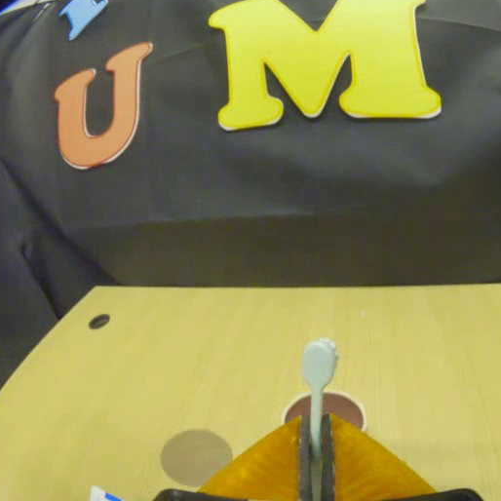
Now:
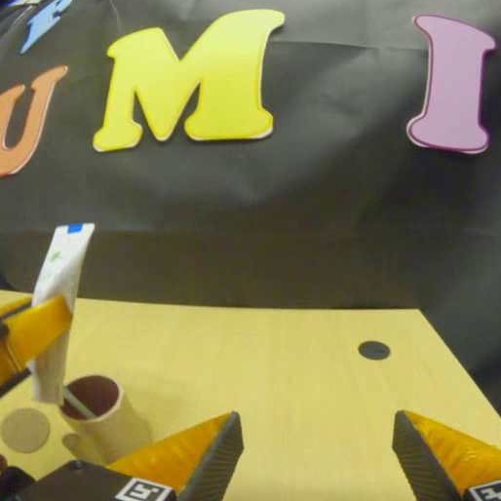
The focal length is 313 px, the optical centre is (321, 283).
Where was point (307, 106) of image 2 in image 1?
[471, 88]
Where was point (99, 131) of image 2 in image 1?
[225, 107]
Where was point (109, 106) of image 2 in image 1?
[232, 81]
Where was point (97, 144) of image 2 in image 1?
[225, 122]
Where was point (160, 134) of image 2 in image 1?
[309, 110]
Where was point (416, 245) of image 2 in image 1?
out of view
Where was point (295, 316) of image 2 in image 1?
[456, 294]
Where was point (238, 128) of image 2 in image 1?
[404, 106]
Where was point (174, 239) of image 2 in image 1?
[336, 221]
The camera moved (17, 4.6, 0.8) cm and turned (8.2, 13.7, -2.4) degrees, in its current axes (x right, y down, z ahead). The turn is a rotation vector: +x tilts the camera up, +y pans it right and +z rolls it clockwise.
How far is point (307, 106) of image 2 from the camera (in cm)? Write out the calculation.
Match in image 1: (471, 88)
Lens distortion: too large to triangulate
Estimated depth ~ 43.2 cm
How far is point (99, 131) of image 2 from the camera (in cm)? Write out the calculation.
Match in image 1: (225, 107)
Lens distortion: too large to triangulate
Estimated depth ~ 41.5 cm
